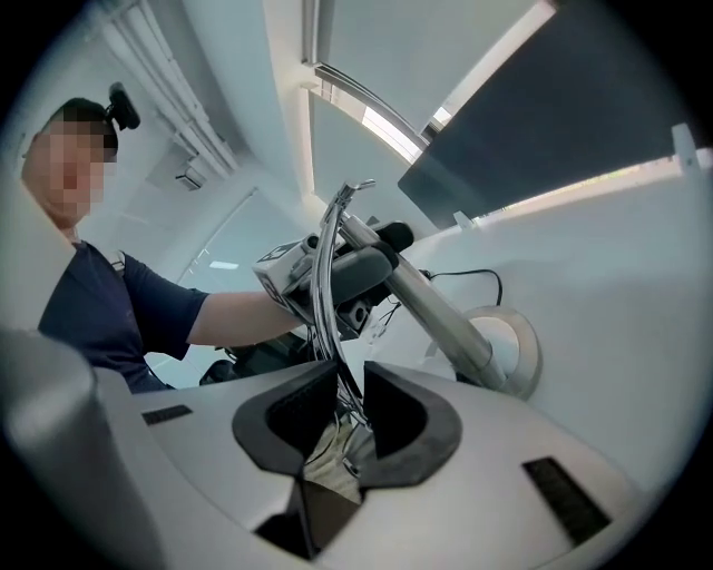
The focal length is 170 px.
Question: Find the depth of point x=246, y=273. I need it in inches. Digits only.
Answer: 72.9

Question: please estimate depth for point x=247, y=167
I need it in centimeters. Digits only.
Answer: 172.3

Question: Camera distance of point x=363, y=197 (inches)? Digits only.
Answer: 47.7

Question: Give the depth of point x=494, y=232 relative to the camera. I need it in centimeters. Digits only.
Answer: 33.7

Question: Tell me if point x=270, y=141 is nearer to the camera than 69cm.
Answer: No

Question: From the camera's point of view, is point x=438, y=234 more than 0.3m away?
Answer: Yes

